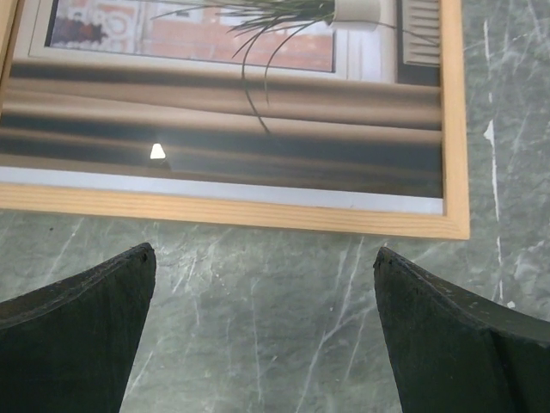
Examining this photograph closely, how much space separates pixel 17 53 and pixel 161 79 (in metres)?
0.129

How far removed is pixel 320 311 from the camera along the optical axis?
0.316 meters

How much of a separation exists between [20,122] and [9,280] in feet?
0.443

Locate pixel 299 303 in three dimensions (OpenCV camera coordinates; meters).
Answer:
(0.021, 0.083, 0.317)

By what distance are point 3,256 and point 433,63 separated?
42.3 cm

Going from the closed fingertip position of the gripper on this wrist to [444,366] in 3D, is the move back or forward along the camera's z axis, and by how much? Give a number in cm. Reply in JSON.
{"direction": "back", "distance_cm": 6.5}

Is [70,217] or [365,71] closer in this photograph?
[70,217]

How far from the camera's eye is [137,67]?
0.337 m

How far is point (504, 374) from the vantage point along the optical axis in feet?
0.204

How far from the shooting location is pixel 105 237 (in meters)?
0.316

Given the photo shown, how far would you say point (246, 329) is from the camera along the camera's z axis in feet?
1.016

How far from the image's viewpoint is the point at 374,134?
33.8 centimetres

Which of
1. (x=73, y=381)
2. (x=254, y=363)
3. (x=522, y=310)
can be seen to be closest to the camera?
(x=73, y=381)

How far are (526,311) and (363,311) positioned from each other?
15.1cm

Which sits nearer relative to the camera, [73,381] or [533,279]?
[73,381]

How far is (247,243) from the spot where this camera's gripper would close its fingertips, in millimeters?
176

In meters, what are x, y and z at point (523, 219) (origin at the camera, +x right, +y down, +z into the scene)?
(0.235, 0.013, 0.344)

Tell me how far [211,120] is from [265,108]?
0.049m

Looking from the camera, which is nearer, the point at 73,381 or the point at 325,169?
the point at 73,381

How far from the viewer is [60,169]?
31.7 cm

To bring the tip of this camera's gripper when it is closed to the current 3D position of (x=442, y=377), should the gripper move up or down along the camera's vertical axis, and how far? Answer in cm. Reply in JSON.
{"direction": "down", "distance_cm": 2.2}

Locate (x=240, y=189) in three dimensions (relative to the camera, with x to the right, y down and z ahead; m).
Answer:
(-0.030, -0.014, 0.323)

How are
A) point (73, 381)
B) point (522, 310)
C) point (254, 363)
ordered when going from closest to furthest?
point (73, 381) → point (254, 363) → point (522, 310)

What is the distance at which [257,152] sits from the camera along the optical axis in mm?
330

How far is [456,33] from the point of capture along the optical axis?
0.355m

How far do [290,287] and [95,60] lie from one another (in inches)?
10.55

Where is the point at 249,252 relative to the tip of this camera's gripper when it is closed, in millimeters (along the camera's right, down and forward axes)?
(-17, 21, 173)
